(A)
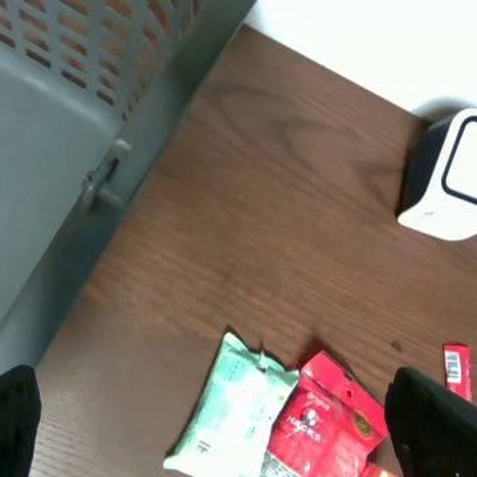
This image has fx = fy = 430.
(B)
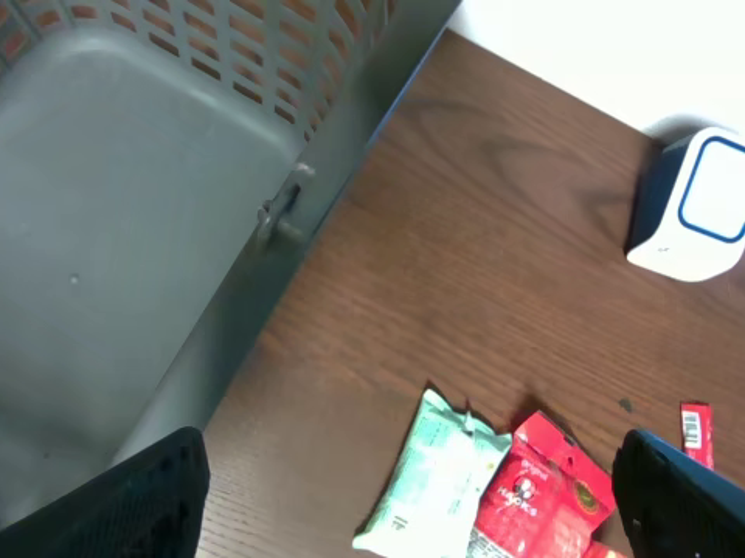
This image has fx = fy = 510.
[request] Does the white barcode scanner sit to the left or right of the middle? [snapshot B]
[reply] right
